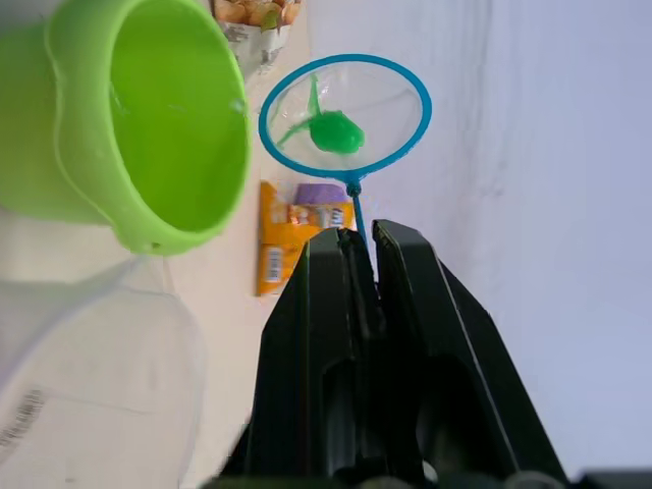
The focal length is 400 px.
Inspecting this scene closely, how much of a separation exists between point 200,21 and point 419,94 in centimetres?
10.2

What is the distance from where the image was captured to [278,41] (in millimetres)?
328

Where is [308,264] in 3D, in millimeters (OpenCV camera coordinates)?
(-3, 4, 72)

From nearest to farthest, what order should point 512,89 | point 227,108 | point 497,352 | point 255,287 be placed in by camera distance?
1. point 497,352
2. point 227,108
3. point 255,287
4. point 512,89

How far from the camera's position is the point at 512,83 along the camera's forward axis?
1.997 ft

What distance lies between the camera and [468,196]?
2.206ft

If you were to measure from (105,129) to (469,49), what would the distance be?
61.7cm

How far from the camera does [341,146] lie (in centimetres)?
16.6

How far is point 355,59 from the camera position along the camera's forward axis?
0.183 meters

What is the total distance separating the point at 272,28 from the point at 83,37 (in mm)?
227

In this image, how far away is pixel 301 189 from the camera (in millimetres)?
468

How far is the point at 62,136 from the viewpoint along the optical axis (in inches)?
4.99

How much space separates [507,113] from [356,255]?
644 millimetres

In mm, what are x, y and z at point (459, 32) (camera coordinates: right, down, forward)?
(203, -318, 600)

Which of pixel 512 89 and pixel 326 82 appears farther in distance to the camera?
pixel 512 89

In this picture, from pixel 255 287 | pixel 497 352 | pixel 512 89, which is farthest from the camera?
pixel 512 89

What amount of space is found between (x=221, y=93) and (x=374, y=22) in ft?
1.620

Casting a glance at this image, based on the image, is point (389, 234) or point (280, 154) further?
point (280, 154)

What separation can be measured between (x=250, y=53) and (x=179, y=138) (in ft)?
0.522

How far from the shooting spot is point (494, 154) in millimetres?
646

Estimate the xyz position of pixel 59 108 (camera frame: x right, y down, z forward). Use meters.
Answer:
(-0.085, -0.042, 0.125)

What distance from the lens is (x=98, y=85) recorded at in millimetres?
121

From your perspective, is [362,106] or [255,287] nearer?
[362,106]
